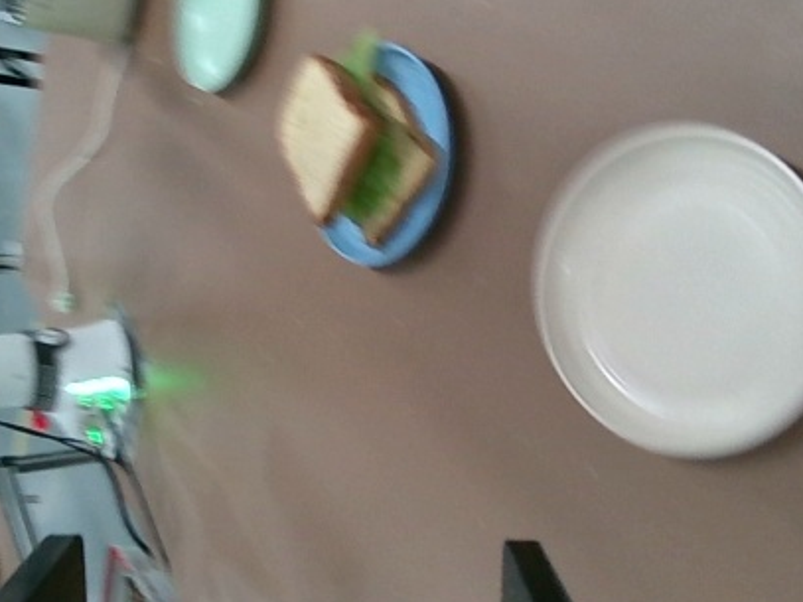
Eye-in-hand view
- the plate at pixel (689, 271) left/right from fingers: Right 9.1 inches.
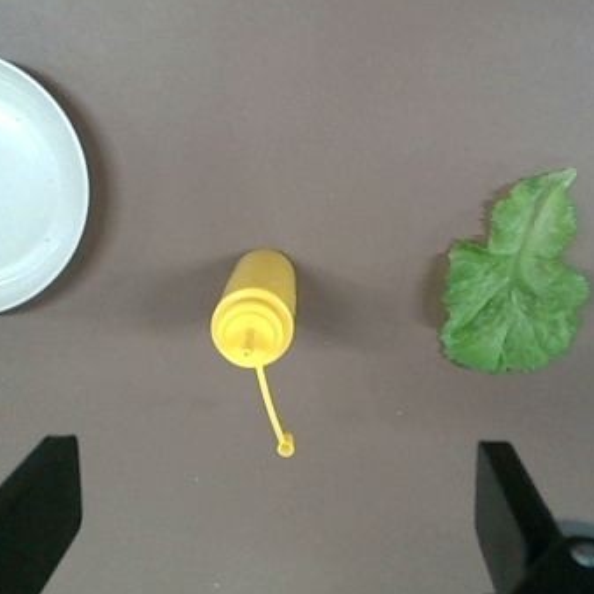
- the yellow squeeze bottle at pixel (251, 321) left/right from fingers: Left 1.2 inches.
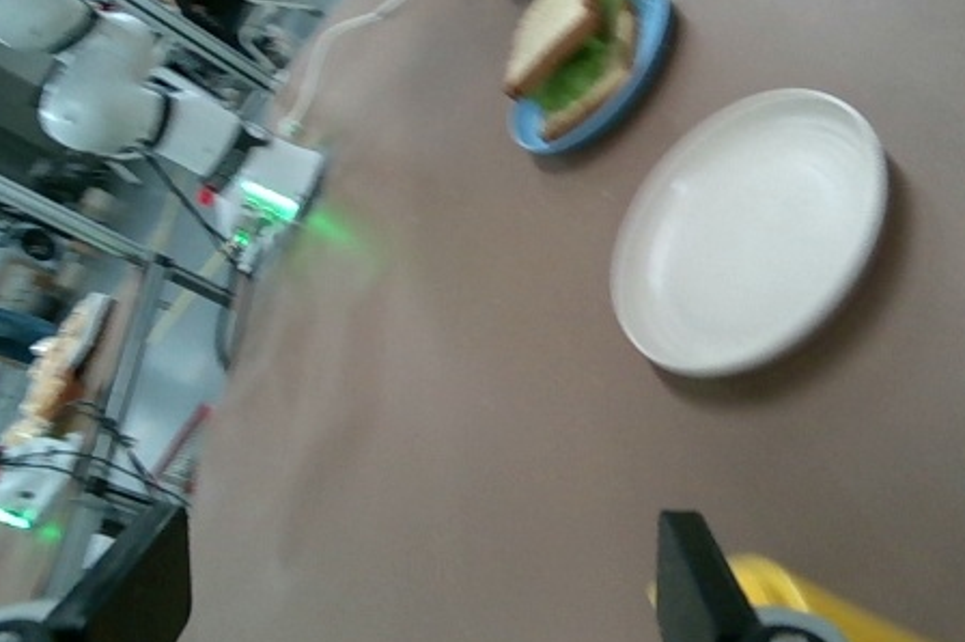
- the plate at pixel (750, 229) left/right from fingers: Right 7.4 inches.
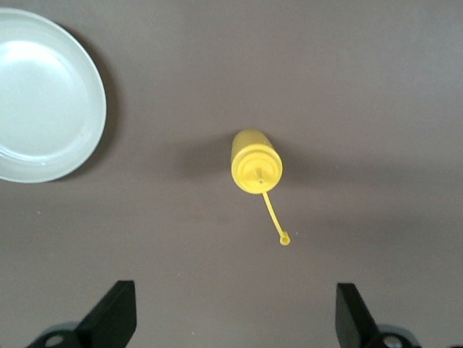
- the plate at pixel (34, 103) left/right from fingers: Left 10.5 inches.
